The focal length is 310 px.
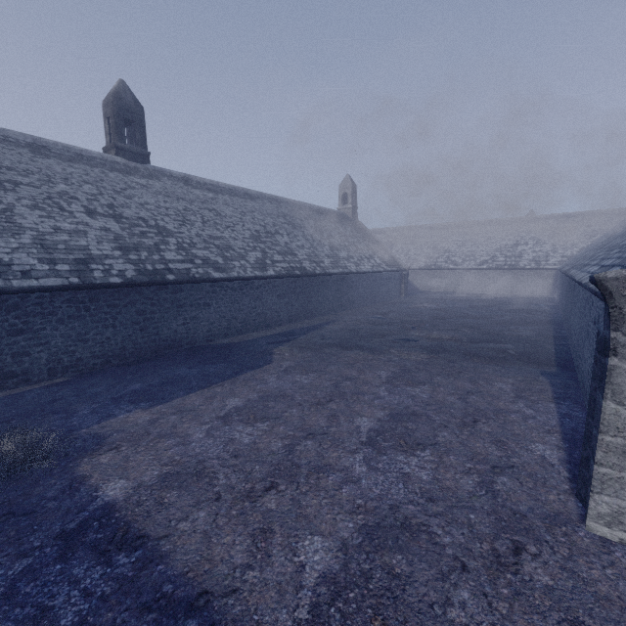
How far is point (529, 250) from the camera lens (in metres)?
34.9

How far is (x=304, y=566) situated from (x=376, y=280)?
25307 millimetres

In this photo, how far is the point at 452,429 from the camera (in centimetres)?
654

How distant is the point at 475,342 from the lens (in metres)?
13.7

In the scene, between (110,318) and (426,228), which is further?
(426,228)

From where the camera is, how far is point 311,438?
6262mm

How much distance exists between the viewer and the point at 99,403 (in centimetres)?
797

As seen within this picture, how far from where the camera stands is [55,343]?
31.7 feet

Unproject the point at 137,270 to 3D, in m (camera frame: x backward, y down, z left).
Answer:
(-11.69, -1.59, 6.56)

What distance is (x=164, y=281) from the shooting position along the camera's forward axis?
12.1 metres

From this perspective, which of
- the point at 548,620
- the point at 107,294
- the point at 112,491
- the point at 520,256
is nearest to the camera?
the point at 548,620

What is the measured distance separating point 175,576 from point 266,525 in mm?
1145

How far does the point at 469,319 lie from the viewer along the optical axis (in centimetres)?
1945

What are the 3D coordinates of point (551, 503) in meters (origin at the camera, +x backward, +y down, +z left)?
(-4.52, 2.75, -3.44)

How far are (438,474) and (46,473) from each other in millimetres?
6561

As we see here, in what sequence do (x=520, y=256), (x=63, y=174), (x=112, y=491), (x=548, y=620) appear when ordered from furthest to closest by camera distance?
(x=520, y=256), (x=63, y=174), (x=112, y=491), (x=548, y=620)

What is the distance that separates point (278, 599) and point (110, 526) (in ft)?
8.31

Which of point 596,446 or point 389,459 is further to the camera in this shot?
point 389,459

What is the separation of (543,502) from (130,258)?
1352 cm

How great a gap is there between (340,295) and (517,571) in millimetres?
19935

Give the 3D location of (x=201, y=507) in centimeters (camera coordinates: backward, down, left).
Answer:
(-451, 280, 160)

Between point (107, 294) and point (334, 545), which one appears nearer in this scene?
point (334, 545)

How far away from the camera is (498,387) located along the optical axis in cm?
873
